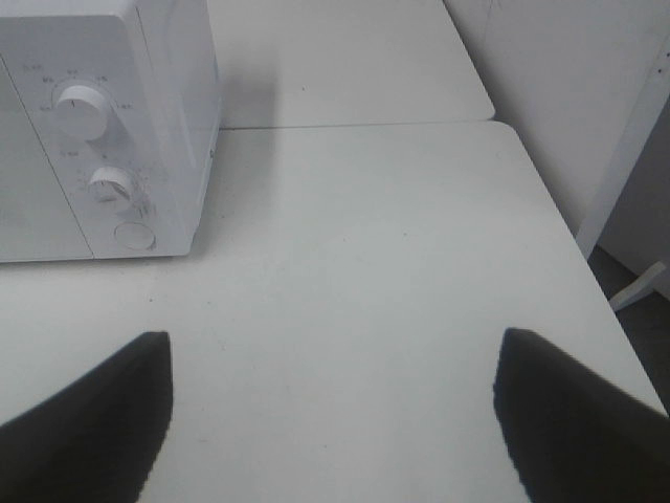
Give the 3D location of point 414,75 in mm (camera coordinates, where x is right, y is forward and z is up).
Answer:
(122, 809, 240)

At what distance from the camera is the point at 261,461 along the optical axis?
391 mm

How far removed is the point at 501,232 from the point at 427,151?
0.526 ft

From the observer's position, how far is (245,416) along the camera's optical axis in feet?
1.367

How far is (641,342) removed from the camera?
49.27 inches

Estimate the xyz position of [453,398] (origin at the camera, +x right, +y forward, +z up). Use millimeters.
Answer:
(97, 427, -136)

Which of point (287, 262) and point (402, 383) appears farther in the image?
point (287, 262)

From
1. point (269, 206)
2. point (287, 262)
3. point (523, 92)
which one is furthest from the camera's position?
point (523, 92)

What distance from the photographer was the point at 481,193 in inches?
24.25

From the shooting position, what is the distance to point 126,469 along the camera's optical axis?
0.095 meters

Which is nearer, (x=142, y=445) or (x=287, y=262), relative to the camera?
(x=142, y=445)

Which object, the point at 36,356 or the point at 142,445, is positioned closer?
the point at 142,445

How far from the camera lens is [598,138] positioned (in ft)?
1.803

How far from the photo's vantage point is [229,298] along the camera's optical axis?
1.645 ft

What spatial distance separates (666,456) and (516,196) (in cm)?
57.0

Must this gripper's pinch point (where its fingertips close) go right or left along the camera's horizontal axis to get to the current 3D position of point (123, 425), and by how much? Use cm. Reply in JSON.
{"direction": "left", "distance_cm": 3.8}

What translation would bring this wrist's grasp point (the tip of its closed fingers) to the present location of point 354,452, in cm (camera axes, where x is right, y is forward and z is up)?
(1.5, 27.5, -13.5)

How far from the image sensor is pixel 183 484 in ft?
1.249

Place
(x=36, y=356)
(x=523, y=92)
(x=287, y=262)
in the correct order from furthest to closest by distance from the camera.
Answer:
(x=523, y=92) → (x=287, y=262) → (x=36, y=356)

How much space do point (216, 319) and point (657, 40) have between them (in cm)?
46.0

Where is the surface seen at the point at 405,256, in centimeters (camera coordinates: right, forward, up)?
(7.4, 54.1, -2.6)

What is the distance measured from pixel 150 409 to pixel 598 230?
0.592 meters

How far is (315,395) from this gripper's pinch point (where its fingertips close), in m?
0.325

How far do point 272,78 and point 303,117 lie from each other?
0.119 metres

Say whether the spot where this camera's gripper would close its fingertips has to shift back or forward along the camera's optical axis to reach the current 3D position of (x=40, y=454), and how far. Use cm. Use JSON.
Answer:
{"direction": "back", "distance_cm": 5.0}

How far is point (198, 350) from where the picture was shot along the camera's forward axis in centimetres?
46.0

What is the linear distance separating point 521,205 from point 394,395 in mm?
288
